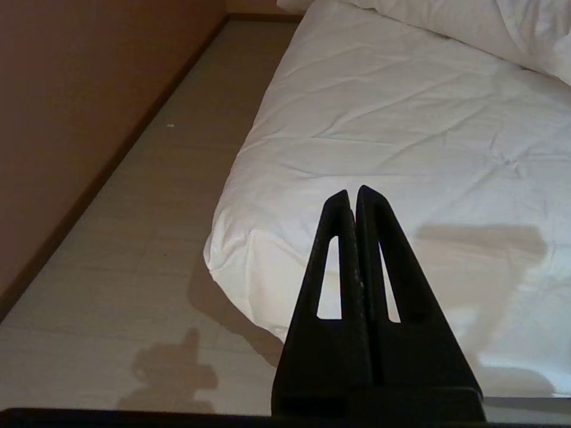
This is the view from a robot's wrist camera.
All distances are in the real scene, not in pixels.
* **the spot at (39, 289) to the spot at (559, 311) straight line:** 117.6 centimeters.
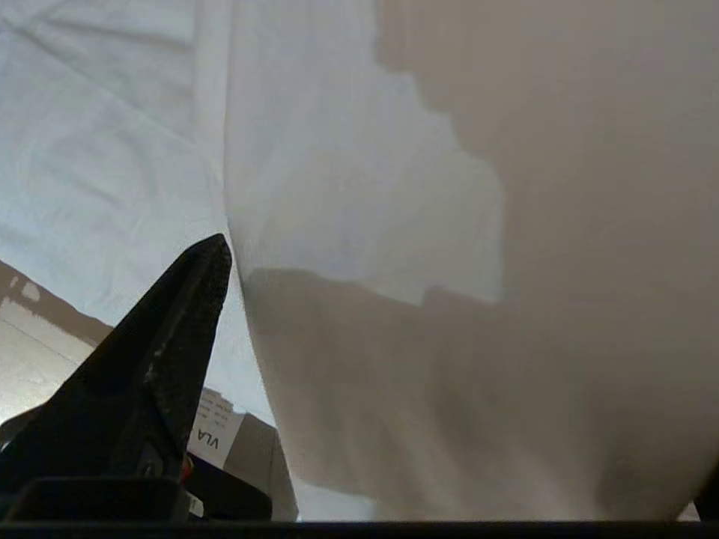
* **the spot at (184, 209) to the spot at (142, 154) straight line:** 4.5 centimeters.
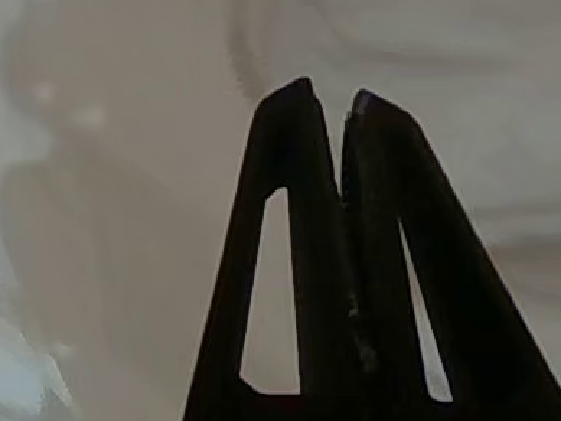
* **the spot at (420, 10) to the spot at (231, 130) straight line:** 21.7 centimeters.
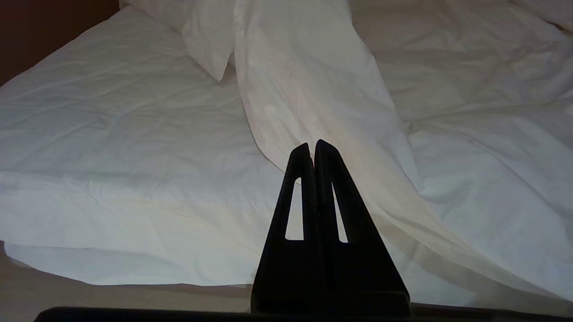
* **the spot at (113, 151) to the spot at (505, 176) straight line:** 53.6 centimeters.
